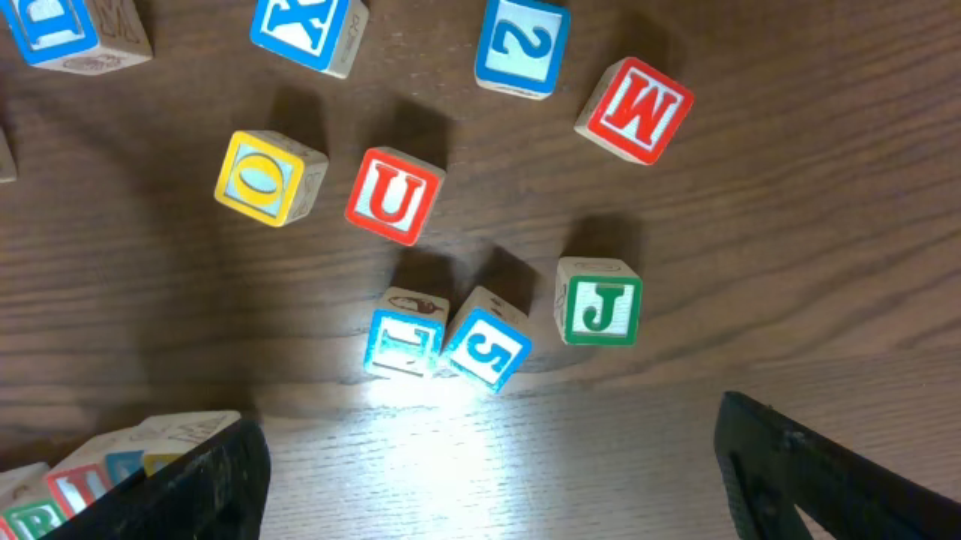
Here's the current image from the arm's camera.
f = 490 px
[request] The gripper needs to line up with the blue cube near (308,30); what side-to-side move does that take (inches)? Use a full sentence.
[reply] Taken left-right from the claw, the blue cube near (308,30) is located 2.4 in left.
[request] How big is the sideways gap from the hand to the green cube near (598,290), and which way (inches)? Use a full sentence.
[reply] In the left-right direction, the green cube near (598,290) is displaced from the claw by 1.9 in right.
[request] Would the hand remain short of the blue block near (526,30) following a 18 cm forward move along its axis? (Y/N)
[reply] N
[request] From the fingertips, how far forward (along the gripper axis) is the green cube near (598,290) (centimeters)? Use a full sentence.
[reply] The approach-axis offset between the TCP and the green cube near (598,290) is 10.4 cm.
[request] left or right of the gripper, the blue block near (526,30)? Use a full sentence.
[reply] To reach the blue block near (526,30), the hand has to go right.
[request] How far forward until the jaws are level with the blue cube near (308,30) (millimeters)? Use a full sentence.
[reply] The forward distance from the fingertips along the gripper's axis to the blue cube near (308,30) is 121 mm.
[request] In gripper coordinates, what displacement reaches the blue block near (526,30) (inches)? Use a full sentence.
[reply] In the tool frame, the offset from the fingertips to the blue block near (526,30) is 0.7 in right, 3.0 in up and 4.7 in forward.
